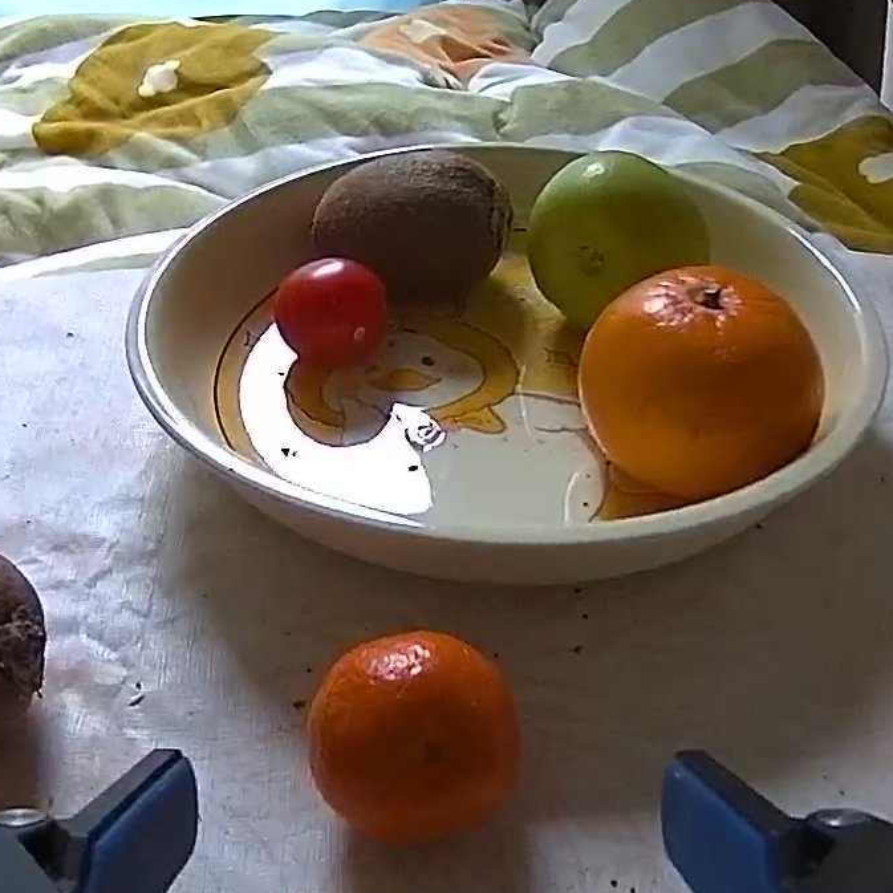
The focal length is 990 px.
Operator: Does the width of the orange seen at [410, 733] exceed 3.5 inches? Answer yes or no.
Robot: no
Operator: Estimate how far from the lens the orange seen at [410, 733] is. Use inches.
Robot: 6.4 inches
